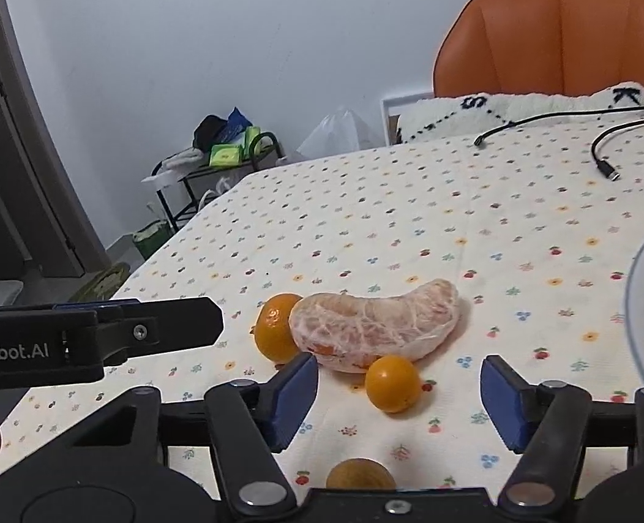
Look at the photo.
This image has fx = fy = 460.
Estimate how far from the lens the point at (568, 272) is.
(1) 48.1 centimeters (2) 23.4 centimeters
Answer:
(2) 23.4 centimeters
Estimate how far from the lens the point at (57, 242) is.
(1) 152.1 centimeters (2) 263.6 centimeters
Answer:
(2) 263.6 centimeters
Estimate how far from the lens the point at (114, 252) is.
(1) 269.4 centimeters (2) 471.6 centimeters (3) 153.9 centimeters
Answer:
(1) 269.4 centimeters
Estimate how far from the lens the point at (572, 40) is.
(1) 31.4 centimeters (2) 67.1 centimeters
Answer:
(2) 67.1 centimeters
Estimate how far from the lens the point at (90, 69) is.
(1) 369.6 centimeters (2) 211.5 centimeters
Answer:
(2) 211.5 centimeters
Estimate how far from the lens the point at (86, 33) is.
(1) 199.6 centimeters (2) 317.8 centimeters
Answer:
(1) 199.6 centimeters
